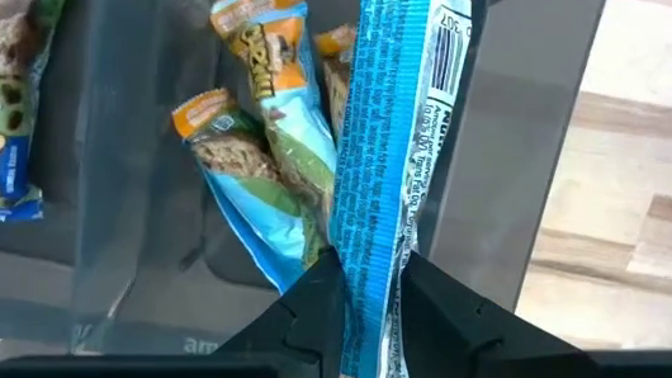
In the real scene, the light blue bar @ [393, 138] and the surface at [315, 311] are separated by 3.9 centimetres, point to point.
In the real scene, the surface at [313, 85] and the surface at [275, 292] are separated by 11.2 centimetres, point to point.
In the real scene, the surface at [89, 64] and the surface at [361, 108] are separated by 16.2 centimetres, point to point.
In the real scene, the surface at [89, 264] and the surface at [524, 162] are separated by 23.3 centimetres, point to point.
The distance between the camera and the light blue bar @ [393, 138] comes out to 8.6 centimetres.
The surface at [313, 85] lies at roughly 17.6 centimetres from the camera.
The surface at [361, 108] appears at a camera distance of 9.1 centimetres.
